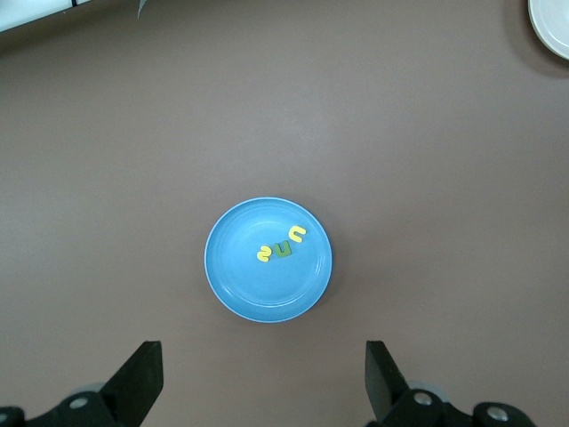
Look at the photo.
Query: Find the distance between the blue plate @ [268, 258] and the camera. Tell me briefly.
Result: Estimated at 0.546 m.
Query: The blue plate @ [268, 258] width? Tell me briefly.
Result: 0.199 m wide.
